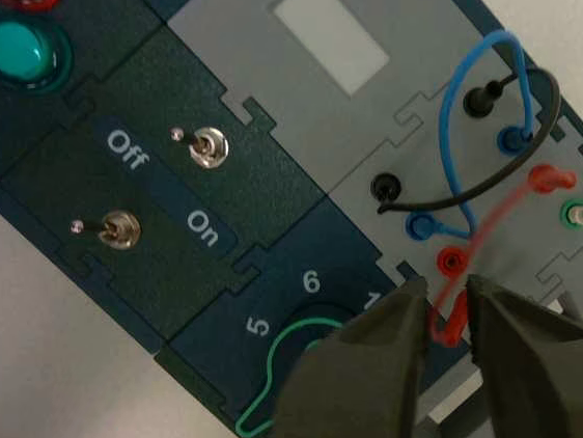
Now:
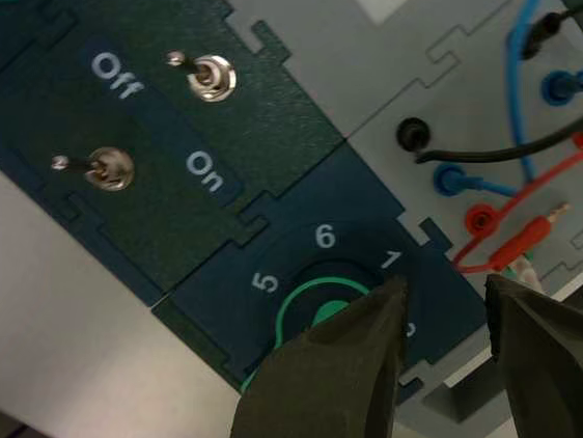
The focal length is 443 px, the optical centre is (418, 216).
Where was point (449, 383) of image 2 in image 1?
[435, 418]
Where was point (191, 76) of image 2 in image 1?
[191, 146]
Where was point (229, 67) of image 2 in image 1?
[223, 138]
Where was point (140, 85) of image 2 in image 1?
[147, 157]
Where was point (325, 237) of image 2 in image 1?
[311, 282]
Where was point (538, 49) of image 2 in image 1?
[492, 108]
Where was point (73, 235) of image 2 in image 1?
[85, 290]
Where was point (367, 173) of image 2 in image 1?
[347, 223]
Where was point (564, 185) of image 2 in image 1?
[525, 225]
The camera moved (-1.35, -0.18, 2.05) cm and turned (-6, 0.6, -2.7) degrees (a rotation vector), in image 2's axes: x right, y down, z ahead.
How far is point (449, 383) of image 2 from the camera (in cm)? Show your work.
In image 1: (435, 418)
Lens distortion: small
Without the rotation = (435, 418) rotated by (6, -0.6, 2.7) degrees = (422, 365)
Shift in x = 422 - 449 = -27 px
Pixels from centre = 422 - 418 = 4 px
Depth = (focal length * move right - pixels from centre * move ahead) / shift = (443 * (-1.35) - 4 * 2.05) / (-27) = (-598.05 - 8.2) / (-27) = -606.25 / (-27) = 22.5 cm
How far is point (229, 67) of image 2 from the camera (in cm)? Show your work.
In image 1: (223, 138)
Lens distortion: small
Without the rotation = (223, 138) rotated by (6, -0.6, 2.7) degrees = (217, 79)
Shift in x = 217 - 229 = -12 px
Pixels from centre = 217 - 418 = -201 px
Depth = (focal length * move right - pixels from centre * move ahead) / shift = (443 * (-1.35) - (-201) * 2.05) / (-12) = (-598.05 - (-412.05)) / (-12) = -186 / (-12) = 15.5 cm
